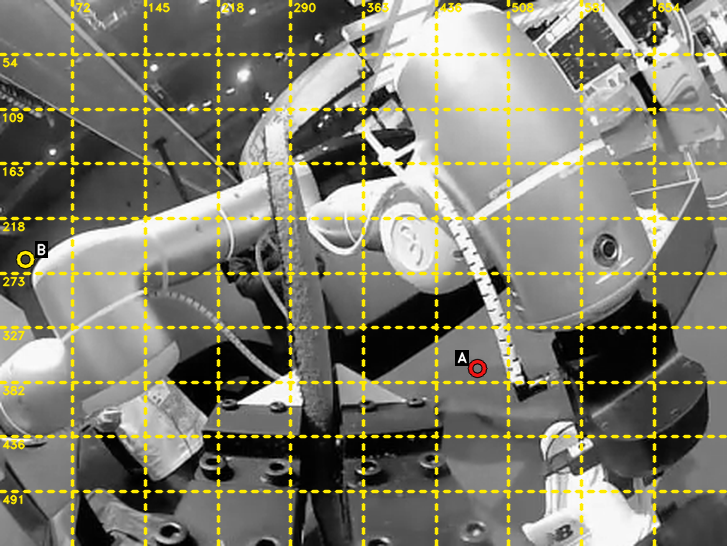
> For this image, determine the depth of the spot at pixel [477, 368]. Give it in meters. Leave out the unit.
0.73
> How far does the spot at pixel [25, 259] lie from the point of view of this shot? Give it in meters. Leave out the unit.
4.34
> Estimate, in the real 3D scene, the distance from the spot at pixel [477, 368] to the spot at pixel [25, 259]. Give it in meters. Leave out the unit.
7.58
